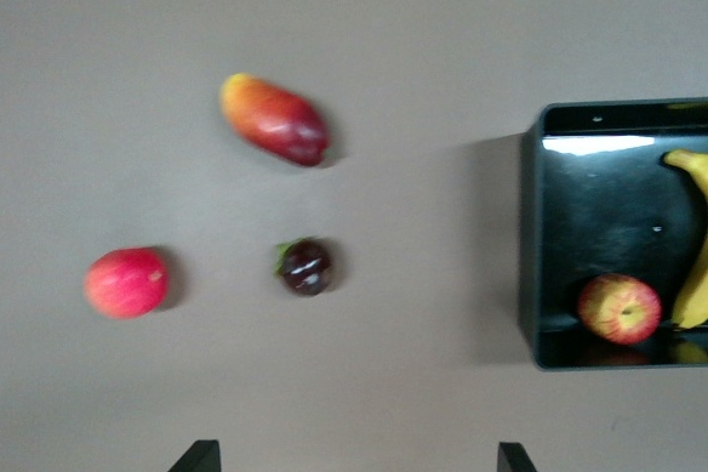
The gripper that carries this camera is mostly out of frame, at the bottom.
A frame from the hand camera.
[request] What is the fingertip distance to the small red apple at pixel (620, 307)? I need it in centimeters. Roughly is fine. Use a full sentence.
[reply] The distance from the fingertips to the small red apple at pixel (620, 307) is 39 centimeters.
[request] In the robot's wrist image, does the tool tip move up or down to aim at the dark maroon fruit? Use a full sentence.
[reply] Aiming the end effector at the dark maroon fruit requires, in the camera image, a move up.
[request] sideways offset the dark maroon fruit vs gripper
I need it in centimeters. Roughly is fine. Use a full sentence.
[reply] In the left-right direction, the dark maroon fruit is displaced from the claw by 8 centimeters left.
